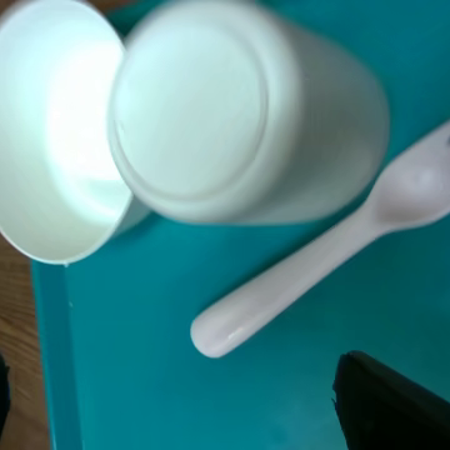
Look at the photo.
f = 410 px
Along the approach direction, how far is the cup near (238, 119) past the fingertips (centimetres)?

Approx. 2.8 centimetres

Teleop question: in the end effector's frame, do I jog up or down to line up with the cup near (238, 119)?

Up

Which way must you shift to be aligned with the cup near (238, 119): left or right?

Right

